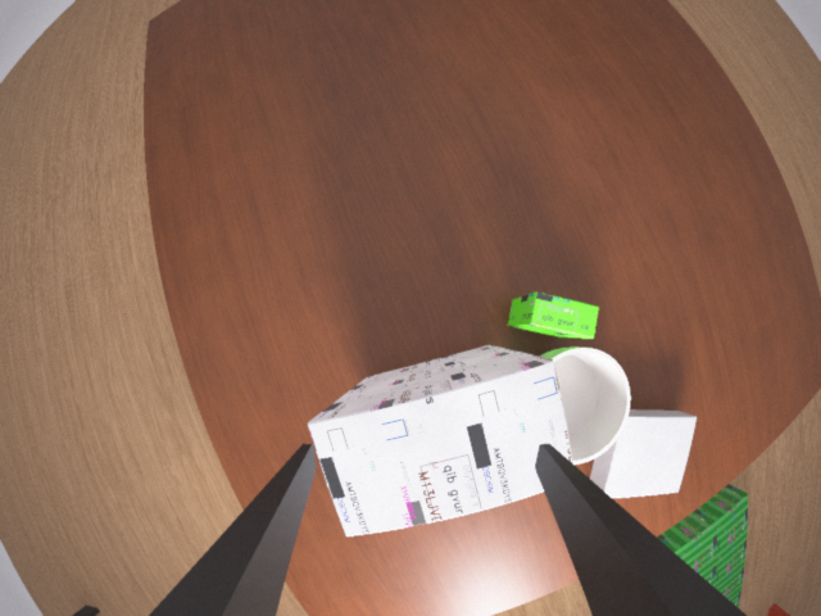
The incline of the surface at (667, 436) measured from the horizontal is 0 degrees.
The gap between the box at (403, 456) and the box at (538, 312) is 2.5 centimeters.
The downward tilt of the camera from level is 86 degrees.
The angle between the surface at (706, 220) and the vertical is 90 degrees.
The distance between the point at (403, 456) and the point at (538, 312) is 15.0 centimeters.
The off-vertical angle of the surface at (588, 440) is 4 degrees.
